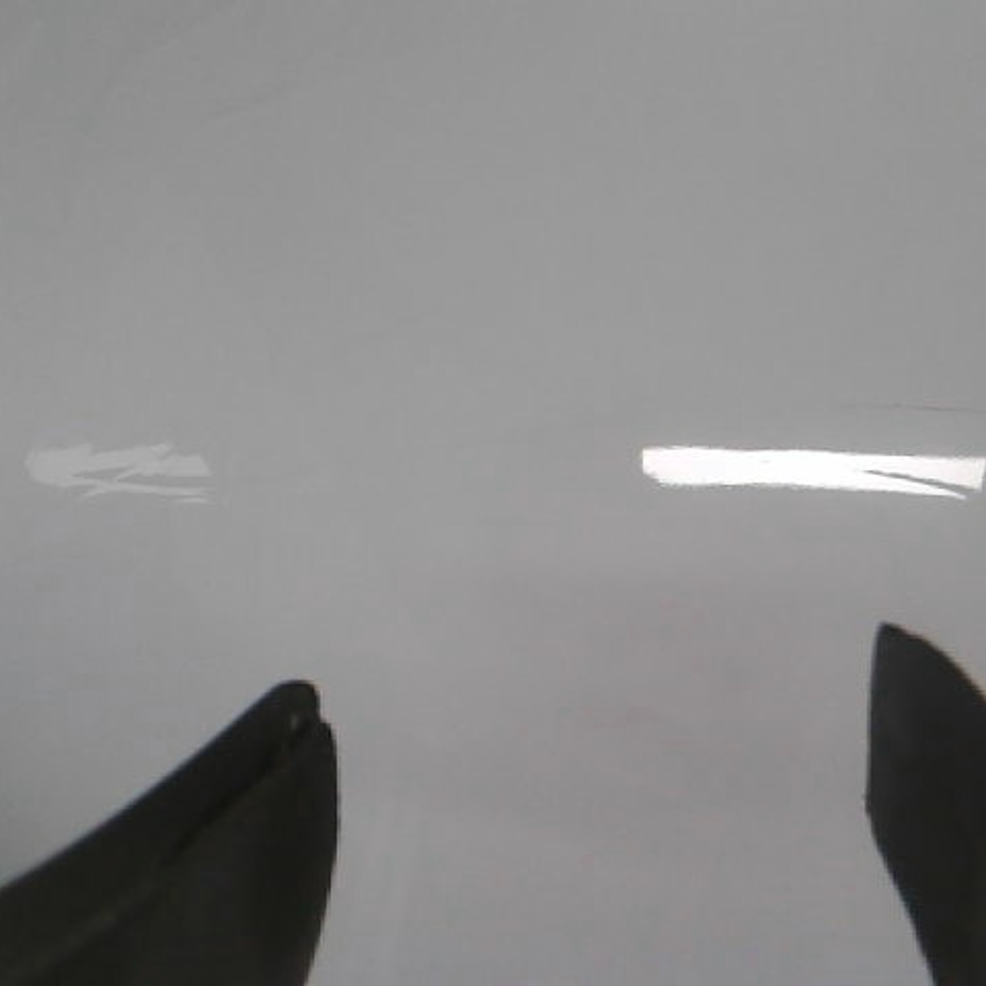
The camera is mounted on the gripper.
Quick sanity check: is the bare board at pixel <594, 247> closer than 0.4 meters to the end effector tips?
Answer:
Yes
